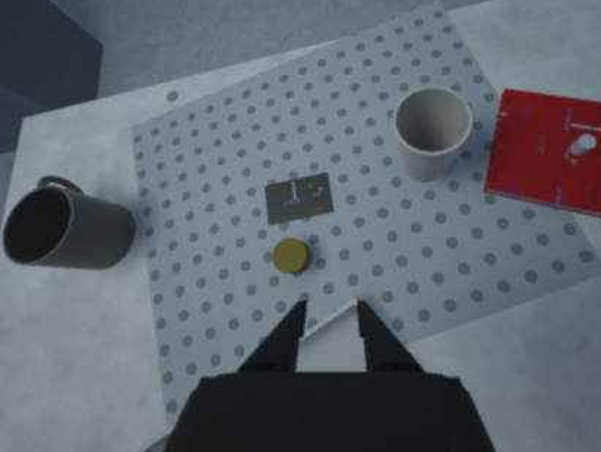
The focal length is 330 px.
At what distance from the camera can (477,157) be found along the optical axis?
1.216 feet

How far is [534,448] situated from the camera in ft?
1.043

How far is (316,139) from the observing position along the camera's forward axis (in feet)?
1.431

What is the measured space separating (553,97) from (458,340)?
0.296 meters

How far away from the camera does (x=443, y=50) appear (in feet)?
1.327

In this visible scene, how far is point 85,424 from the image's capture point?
0.458 metres

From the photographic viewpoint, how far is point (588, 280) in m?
0.320

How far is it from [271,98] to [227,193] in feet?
0.490

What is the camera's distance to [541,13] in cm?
37.3

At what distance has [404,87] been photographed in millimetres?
412

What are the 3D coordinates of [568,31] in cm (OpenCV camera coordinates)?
(34.6, -25.1, 36.0)

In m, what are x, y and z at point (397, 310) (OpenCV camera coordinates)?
(0.109, 0.088, 0.372)

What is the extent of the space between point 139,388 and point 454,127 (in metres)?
0.460

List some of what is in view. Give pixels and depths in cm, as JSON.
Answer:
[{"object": "cap", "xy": [582, 145], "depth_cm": 30.6}, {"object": "cup", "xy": [430, 130], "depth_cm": 35.3}, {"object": "mug", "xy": [85, 237], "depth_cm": 42.2}, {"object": "card", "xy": [299, 199], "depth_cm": 42.8}, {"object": "cylinder", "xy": [291, 256], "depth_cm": 39.0}]

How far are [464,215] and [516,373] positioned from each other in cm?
16.2
